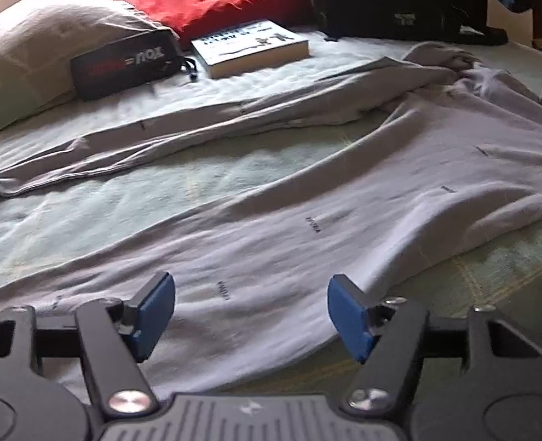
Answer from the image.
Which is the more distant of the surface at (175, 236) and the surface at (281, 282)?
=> The surface at (175, 236).
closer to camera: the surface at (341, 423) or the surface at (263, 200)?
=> The surface at (341, 423).
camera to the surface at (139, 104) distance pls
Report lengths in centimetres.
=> 59.0 centimeters.
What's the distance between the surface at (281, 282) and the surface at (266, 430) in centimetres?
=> 20.3 centimeters.
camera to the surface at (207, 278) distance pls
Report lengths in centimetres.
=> 26.7 centimeters.
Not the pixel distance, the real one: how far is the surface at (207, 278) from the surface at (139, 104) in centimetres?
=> 42.0 centimeters.
